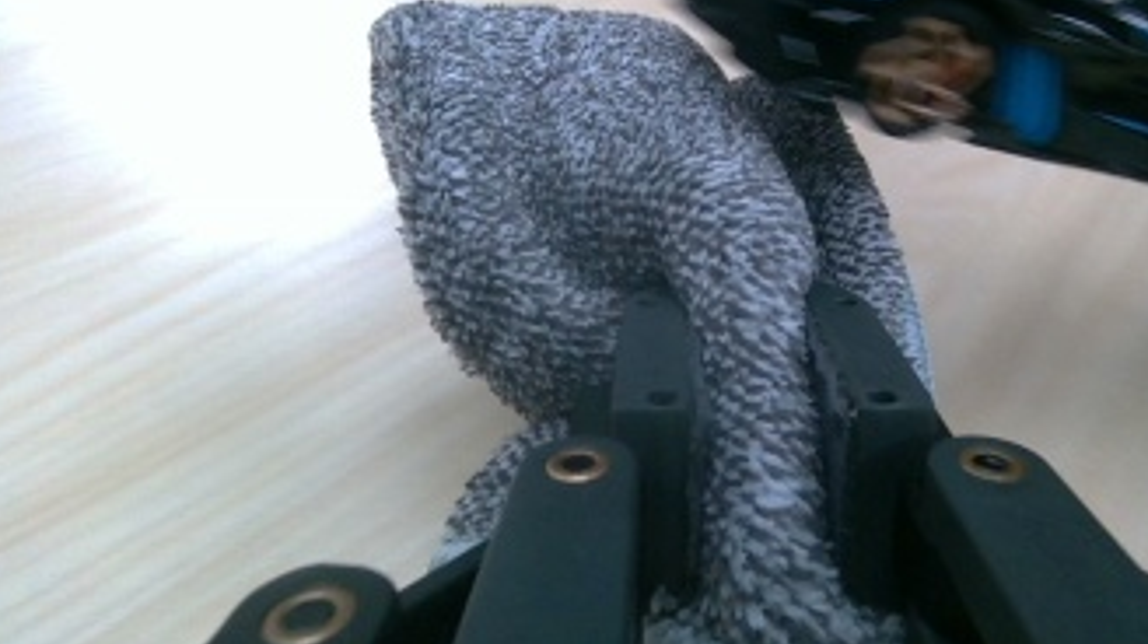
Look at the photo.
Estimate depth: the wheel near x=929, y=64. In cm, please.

11.0 centimetres

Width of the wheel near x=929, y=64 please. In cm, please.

1.9 centimetres

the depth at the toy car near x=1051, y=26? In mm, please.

108 millimetres

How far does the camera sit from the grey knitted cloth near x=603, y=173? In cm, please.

9.7 centimetres

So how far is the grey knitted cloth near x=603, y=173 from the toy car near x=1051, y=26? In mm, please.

68 millimetres

